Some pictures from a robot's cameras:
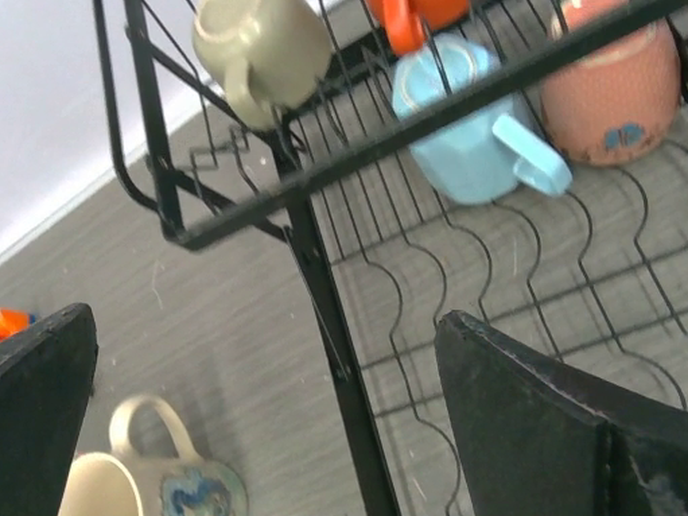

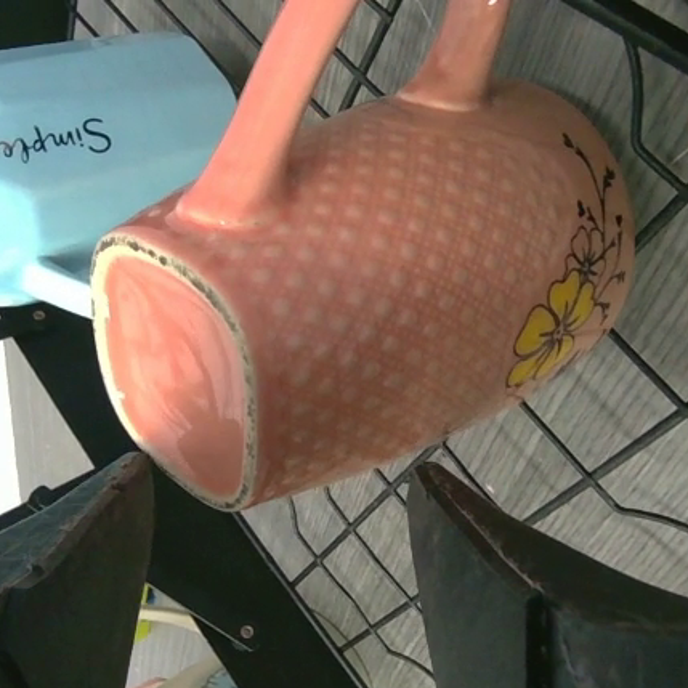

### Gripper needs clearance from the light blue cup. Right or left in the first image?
Left

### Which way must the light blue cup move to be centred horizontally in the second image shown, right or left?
Right

